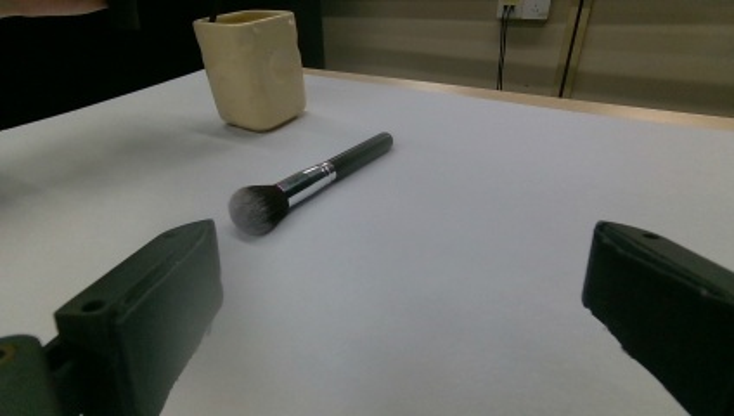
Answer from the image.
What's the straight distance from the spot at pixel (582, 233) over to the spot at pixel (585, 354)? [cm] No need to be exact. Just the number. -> 9
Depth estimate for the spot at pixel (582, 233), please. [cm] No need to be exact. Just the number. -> 24
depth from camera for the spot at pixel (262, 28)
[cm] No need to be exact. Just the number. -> 35
